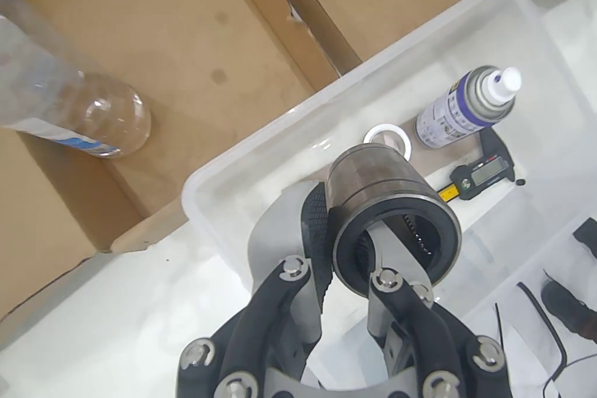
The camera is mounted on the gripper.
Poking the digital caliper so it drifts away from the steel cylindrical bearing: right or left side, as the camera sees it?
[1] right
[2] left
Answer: 2
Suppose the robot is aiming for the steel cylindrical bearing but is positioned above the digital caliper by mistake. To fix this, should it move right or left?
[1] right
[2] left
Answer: 2
